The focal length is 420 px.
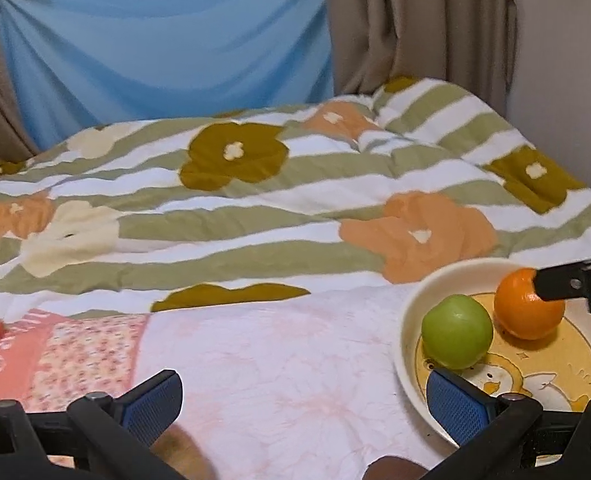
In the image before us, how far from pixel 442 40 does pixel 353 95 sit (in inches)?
13.63

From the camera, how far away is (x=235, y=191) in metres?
0.862

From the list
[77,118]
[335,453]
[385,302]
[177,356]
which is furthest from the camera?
[77,118]

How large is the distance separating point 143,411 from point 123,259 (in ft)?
2.298

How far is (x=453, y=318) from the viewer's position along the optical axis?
276 mm

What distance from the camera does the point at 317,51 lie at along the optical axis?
54.47 inches

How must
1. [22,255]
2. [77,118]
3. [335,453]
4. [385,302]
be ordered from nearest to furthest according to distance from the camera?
1. [335,453]
2. [385,302]
3. [22,255]
4. [77,118]

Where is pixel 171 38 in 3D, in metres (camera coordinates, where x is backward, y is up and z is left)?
(-1.279, 0.697, 0.422)

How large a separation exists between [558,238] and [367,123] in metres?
0.625

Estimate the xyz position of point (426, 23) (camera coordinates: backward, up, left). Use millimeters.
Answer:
(-1104, 663, -387)

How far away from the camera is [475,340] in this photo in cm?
26.7

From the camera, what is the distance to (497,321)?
0.323 m

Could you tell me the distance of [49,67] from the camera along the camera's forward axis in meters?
1.236

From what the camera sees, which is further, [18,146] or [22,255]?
[18,146]

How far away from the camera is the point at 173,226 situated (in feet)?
2.580

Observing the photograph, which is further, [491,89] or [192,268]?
[491,89]

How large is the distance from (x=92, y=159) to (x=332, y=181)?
0.708 m

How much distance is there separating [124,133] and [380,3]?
0.807m

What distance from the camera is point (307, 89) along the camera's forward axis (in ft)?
4.786

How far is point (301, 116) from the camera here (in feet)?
3.853

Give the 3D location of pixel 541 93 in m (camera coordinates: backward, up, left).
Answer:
(-1.125, 0.493, -0.782)

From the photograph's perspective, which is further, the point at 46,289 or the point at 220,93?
the point at 220,93

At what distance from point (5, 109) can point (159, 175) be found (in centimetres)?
79.7
